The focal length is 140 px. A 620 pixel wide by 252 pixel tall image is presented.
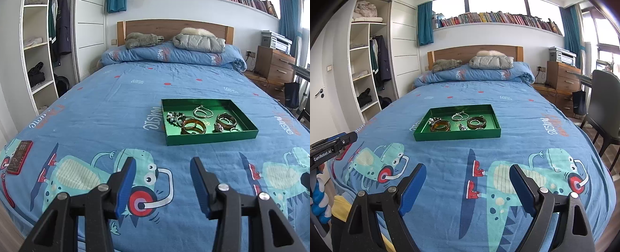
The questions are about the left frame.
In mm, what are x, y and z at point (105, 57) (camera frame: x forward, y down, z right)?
(1338, -724, -533)

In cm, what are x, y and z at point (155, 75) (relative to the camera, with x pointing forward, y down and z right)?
(94.3, -34.3, 0.3)

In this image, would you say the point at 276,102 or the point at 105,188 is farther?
the point at 276,102

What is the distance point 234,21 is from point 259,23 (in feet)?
1.438

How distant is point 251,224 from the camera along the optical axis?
0.174 ft

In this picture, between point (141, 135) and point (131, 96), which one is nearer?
point (141, 135)

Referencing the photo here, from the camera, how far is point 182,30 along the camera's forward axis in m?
1.346

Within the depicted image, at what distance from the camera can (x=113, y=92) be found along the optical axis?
698 mm

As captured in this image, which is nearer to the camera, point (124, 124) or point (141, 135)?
point (141, 135)

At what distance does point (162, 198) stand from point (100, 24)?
2109 millimetres

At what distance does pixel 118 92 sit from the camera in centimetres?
69.8

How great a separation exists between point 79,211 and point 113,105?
21.42 inches

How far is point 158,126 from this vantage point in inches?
17.86

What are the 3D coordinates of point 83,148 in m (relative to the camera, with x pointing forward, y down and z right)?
(0.379, 0.066, -0.210)

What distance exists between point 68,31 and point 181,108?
140.3 centimetres

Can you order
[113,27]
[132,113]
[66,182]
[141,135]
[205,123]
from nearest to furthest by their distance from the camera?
[66,182] < [141,135] < [205,123] < [132,113] < [113,27]

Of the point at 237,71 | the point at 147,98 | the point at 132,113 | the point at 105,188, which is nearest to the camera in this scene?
the point at 105,188

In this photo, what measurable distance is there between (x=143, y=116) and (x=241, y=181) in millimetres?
369

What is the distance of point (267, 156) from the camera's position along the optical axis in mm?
319

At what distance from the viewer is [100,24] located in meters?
1.507

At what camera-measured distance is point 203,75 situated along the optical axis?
0.988m

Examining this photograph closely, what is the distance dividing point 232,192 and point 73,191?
12.93 inches

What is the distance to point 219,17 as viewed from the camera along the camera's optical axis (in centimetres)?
136.5
